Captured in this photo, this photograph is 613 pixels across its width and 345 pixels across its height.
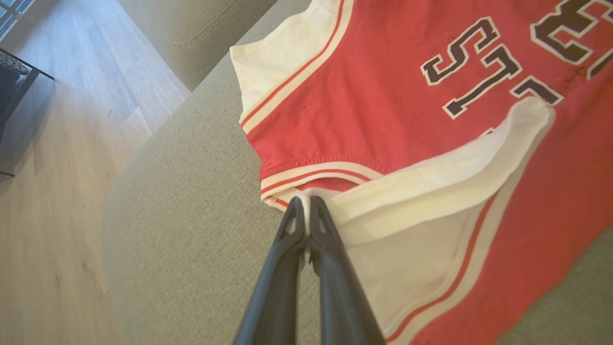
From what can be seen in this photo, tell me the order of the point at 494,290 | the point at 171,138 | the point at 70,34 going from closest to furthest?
the point at 494,290 → the point at 171,138 → the point at 70,34

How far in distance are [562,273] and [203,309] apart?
24.4cm

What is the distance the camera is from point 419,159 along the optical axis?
0.161 meters

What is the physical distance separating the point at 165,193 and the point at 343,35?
243 mm

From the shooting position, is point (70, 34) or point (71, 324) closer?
point (71, 324)

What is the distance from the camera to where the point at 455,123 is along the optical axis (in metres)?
0.160

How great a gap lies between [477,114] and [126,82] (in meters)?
1.409

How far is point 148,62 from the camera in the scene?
3.548 ft

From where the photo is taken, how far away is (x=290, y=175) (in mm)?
189

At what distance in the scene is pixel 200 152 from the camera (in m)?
0.251

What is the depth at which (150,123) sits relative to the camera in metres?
0.932

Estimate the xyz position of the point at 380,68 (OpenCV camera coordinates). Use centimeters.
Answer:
(6.1, -8.0, 19.2)

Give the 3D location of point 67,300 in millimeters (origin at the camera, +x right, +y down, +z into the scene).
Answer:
(-859, 486, 789)

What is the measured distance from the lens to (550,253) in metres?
0.120

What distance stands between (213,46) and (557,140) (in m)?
0.486

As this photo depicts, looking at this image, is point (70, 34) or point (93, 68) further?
point (70, 34)

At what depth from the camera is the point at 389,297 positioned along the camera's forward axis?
5.25 inches

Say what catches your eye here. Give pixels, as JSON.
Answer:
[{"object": "white sleeve", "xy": [431, 192]}]
